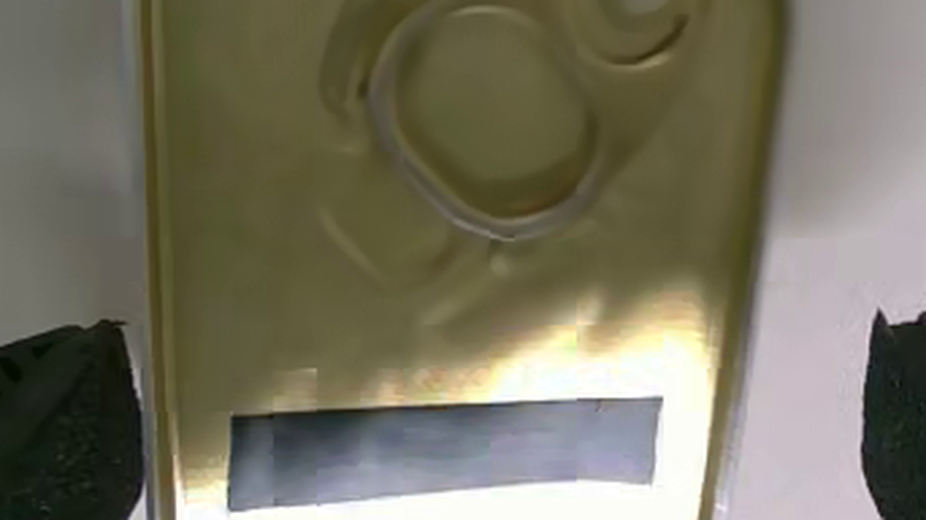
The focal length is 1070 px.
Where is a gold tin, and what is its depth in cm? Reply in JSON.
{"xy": [456, 283], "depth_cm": 12.9}
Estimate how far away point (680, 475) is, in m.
0.158
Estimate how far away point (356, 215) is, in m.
0.123
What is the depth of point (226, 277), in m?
0.129
